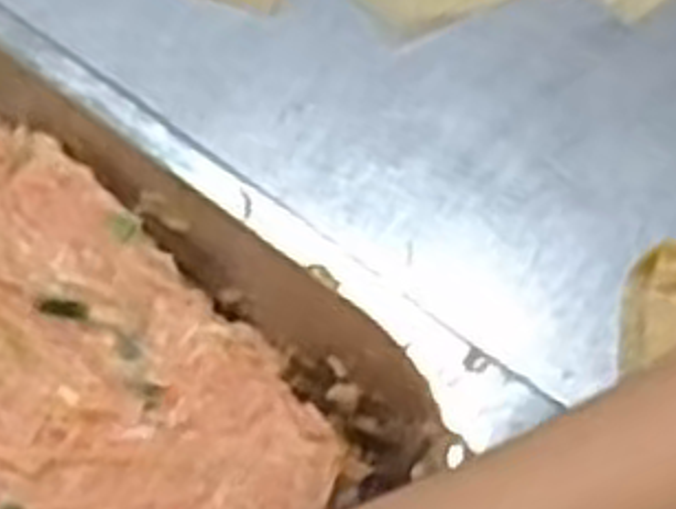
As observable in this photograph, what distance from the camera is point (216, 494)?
417 mm

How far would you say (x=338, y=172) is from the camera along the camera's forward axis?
20.82 inches

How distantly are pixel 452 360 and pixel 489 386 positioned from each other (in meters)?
0.013

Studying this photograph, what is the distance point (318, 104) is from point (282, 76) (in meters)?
0.019

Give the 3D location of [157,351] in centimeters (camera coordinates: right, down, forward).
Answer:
(-5.3, 2.9, 44.6)

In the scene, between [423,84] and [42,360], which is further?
[423,84]

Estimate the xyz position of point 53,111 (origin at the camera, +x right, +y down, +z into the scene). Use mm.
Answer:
(-88, -44, 470)

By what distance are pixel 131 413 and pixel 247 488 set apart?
0.143ft

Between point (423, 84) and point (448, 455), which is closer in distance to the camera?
point (448, 455)

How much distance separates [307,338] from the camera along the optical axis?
1.489 ft

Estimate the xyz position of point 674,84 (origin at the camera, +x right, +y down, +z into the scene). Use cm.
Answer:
(12.4, -6.2, 56.4)

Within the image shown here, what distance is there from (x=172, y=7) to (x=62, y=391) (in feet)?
0.607

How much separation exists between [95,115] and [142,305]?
0.198 feet

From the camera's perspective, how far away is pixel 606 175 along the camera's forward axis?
54.1 cm

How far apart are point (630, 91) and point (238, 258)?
0.185 m

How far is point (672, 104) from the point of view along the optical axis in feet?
1.831

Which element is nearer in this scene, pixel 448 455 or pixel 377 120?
pixel 448 455

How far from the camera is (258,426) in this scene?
16.96 inches

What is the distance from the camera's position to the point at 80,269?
0.451m

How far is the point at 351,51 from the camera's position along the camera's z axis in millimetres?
563

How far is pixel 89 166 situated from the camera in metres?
0.470
